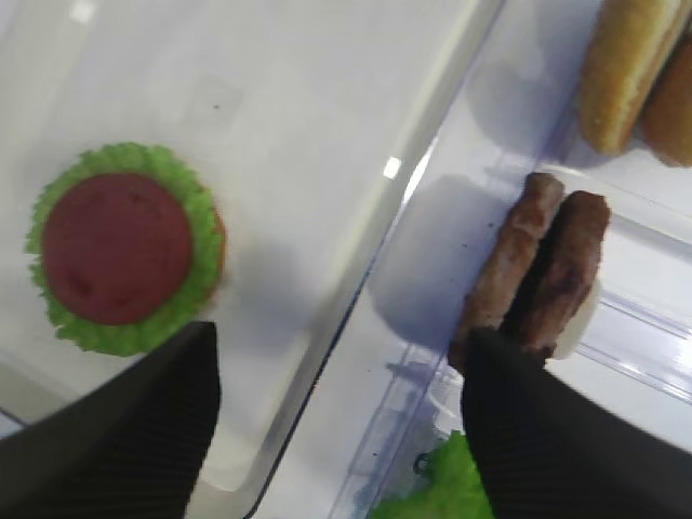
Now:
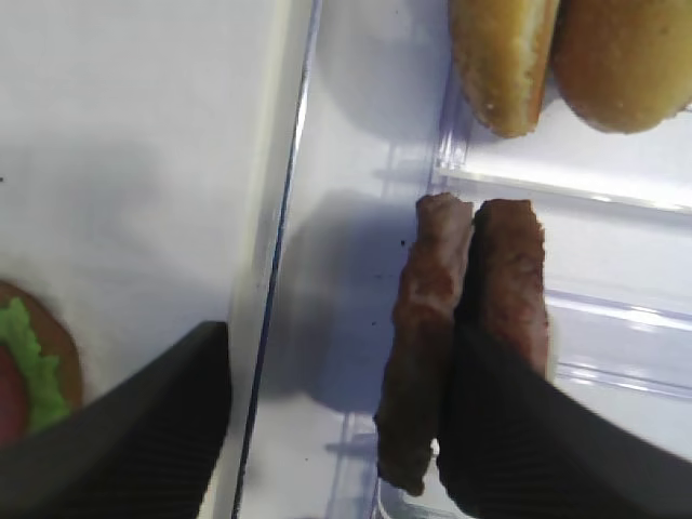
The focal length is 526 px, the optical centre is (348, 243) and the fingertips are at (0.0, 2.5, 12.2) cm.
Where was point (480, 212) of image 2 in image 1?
[569, 195]
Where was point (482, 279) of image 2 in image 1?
[563, 228]
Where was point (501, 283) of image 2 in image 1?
[576, 231]
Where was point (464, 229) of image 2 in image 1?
[558, 195]
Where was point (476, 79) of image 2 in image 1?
[592, 101]
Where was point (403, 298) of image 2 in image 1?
[509, 222]
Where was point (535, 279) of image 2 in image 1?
[599, 233]
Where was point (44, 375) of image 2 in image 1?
[208, 248]
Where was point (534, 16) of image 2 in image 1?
[643, 66]
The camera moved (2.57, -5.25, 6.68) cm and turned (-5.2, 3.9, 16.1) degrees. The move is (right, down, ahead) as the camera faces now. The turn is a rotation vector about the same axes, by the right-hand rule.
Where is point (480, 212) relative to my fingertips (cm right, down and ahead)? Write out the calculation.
Match in image 1: (569, 195)
Lens distortion: small
Without the rotation = (569, 195) rotated by (5.2, -3.9, -16.1) degrees = (504, 94)
Disparity in y = 94 - 212 = -118 px
Pixels from centre = 94 - 243 = -149 px
Depth = (focal length * move down - pixels from centre * move ahead) / disparity = (526 * (-5.25) - (-149) * 6.68) / (-118) = (-2761.5 - (-995.32)) / (-118) = -1766.18 / (-118) = 15.0 cm
Right of the camera = (x - centre x) * depth / focal length = (480 - 348) * 15.0 / 526 = 3.8 cm
Down from the camera = (y - centre y) * depth / focal length = (212 - 243) * 15.0 / 526 = -0.9 cm
Offset = (right, down, depth) - fingertips = (3.8, -0.9, 15.0) - (0.0, 2.5, 12.2) = (3.8, -3.4, 2.8) cm
If I closed now, would that point be between the fingertips? no
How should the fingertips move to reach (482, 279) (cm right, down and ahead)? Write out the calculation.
Match in image 1: (563, 228)
Lens distortion: small
Without the rotation = (563, 228) rotated by (5.2, -3.9, -16.1) degrees = (506, 128)
Disparity in y = 128 - 279 = -151 px
Pixels from centre = 128 - 243 = -115 px
Depth = (focal length * move down - pixels from centre * move ahead) / disparity = (526 * (-5.25) - (-115) * 6.68) / (-151) = (-2761.5 - (-768.2)) / (-151) = -1993.3 / (-151) = 13.2 cm
Right of the camera = (x - centre x) * depth / focal length = (482 - 348) * 13.2 / 526 = 3.4 cm
Down from the camera = (y - centre y) * depth / focal length = (279 - 243) * 13.2 / 526 = 0.9 cm
Offset = (right, down, depth) - fingertips = (3.4, 0.9, 13.2) - (0.0, 2.5, 12.2) = (3.4, -1.6, 1.0) cm
If I closed now, would that point be between the fingertips? maybe
